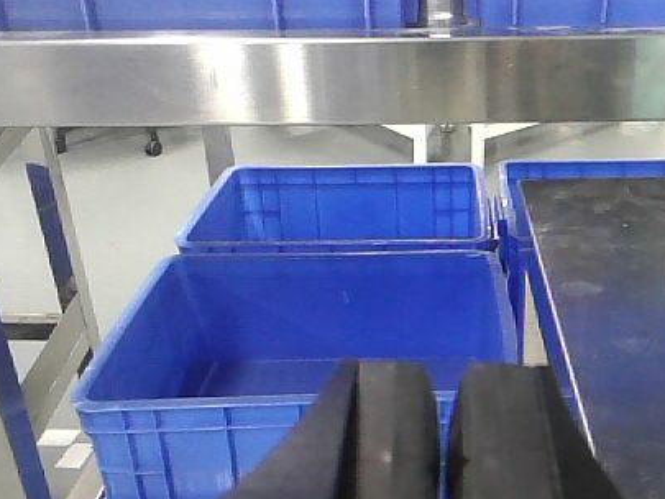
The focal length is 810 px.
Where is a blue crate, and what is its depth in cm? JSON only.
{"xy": [230, 342], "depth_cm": 115.4}
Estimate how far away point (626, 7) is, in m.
0.613
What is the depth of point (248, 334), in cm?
115.0
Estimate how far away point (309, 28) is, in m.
0.598
